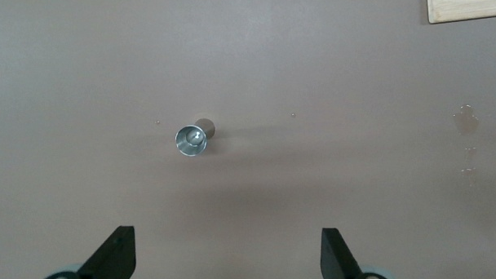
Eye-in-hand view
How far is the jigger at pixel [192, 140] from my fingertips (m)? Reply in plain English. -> 0.345 m, roughly.
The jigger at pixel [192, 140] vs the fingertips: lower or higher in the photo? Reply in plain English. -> The jigger at pixel [192, 140] is higher in the photo.
